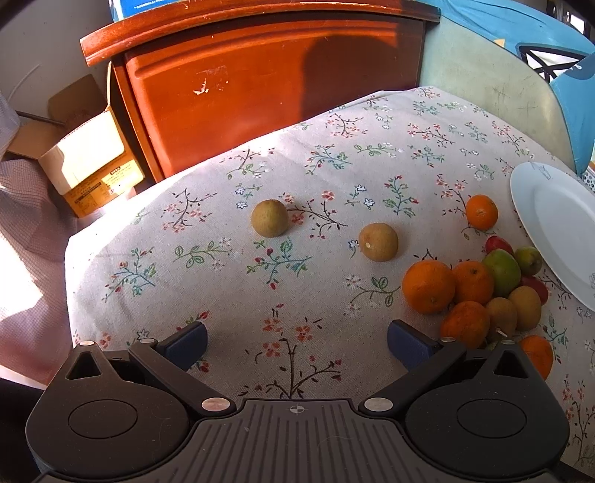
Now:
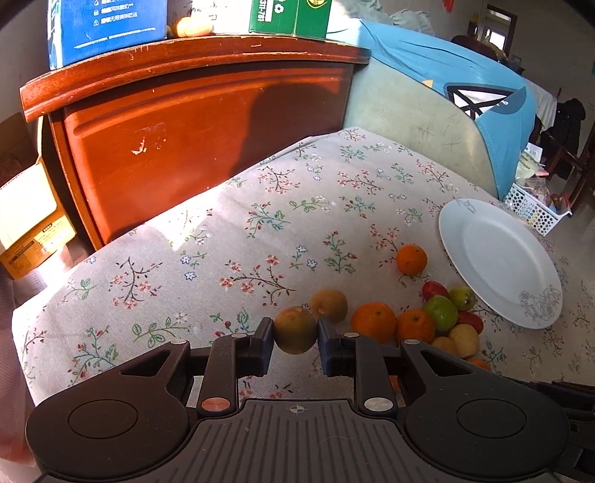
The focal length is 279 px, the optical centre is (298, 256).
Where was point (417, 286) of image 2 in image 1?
[480, 241]
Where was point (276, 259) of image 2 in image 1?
[332, 195]
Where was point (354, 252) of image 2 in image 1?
[416, 197]
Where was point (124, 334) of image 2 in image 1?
[166, 254]
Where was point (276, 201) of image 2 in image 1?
[340, 144]
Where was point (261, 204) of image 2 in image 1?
[325, 146]
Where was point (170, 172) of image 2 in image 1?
[234, 113]
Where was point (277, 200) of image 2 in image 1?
[342, 143]
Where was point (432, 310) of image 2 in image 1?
[493, 265]
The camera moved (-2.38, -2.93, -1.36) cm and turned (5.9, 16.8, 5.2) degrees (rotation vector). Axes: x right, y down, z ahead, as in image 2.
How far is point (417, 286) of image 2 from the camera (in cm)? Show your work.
Match in image 1: (480, 241)
Lens distortion: too large to triangulate
Depth by eye ≈ 24.4 cm
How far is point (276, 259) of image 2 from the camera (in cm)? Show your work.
Match in image 1: (332, 195)
Lens distortion: small
Without the rotation = (332, 195) rotated by (-5.9, -16.8, -5.2) degrees = (245, 225)
Shift in y = 225 - 259 = -34 px
Pixels from centre = 225 - 256 = -31 px
Depth = (focal length · move down - pixels from centre · move ahead) / shift = (279 · (-2.93) - (-31) · (-1.36)) / (-34) = (-817.47 - 42.16) / (-34) = -859.63 / (-34) = 25.3 cm
